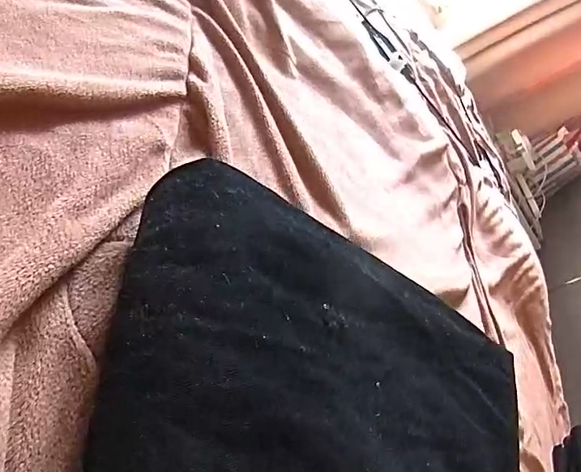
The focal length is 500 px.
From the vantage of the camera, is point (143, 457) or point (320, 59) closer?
point (143, 457)

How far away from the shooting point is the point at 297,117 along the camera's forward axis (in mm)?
334

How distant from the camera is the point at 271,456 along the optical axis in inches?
4.84

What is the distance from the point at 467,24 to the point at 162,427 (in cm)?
168.2

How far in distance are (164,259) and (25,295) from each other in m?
0.040

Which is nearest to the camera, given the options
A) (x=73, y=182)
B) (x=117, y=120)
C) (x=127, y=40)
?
(x=73, y=182)

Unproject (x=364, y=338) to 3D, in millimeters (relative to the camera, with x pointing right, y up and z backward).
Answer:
(27, -35, -172)

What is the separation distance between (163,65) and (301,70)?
0.558 ft

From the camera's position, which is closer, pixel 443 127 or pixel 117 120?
pixel 117 120

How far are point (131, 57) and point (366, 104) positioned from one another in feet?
0.896

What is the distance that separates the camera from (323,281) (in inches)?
6.77

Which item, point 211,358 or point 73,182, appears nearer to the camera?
point 211,358

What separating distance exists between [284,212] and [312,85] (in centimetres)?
24.3

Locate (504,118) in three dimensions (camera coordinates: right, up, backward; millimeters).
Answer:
(786, 464, -1669)

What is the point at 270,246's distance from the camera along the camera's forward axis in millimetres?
162

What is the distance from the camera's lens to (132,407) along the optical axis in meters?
0.110

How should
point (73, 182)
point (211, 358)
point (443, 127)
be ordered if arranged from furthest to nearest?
point (443, 127) → point (73, 182) → point (211, 358)

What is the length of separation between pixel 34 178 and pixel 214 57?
6.95 inches

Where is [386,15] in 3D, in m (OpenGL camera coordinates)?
(0.172, 0.361, -0.747)

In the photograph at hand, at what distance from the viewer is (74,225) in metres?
0.141

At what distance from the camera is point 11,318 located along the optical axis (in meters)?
0.109

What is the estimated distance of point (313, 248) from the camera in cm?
17.7

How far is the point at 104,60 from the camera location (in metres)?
0.207
